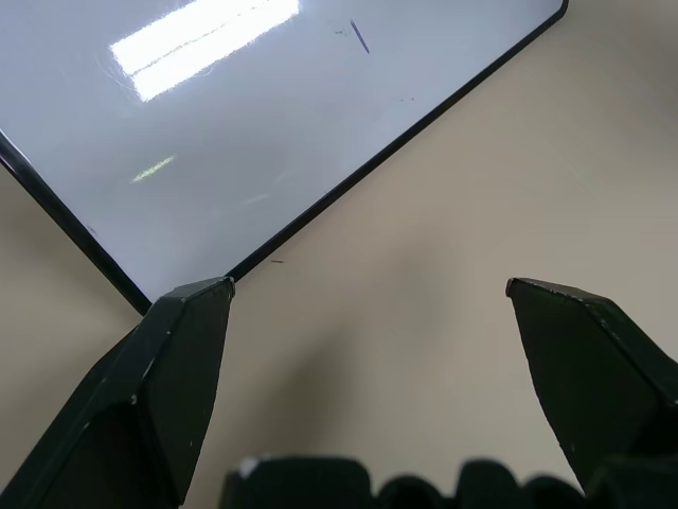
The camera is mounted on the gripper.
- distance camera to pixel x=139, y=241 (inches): 5.0
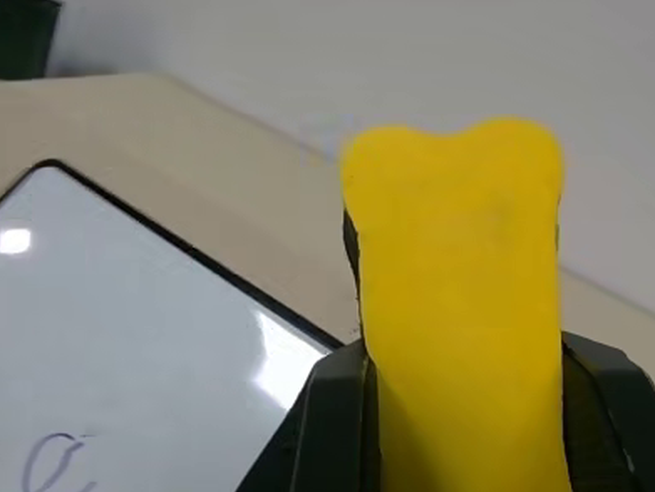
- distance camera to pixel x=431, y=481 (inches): 3.2
